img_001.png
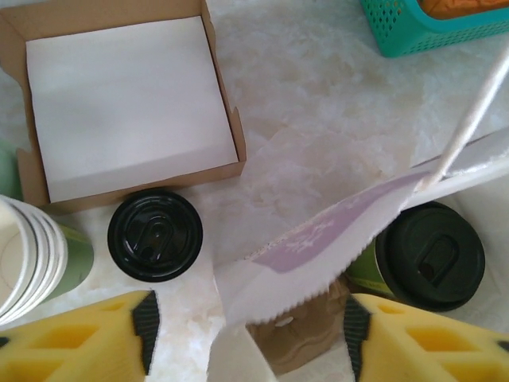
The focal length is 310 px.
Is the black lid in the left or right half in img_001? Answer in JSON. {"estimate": "left"}
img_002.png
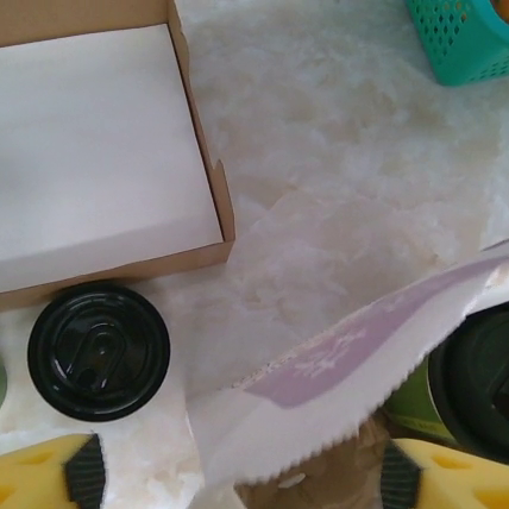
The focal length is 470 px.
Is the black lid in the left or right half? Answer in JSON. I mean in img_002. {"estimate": "left"}
